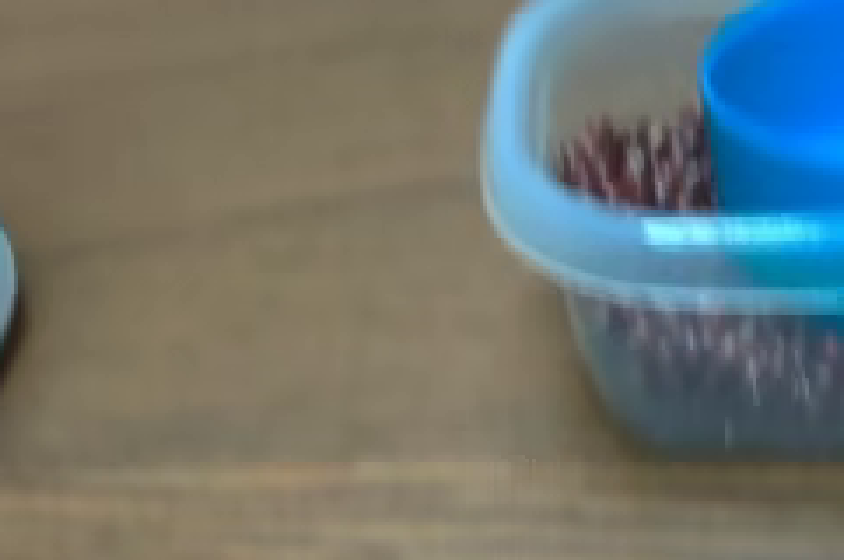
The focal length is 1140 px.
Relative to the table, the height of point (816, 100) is 5 cm.
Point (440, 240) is 0 cm above the table.
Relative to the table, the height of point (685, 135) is 4 cm.
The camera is 19 cm above the table.
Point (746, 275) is 7 cm above the table.
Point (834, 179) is 7 cm above the table.
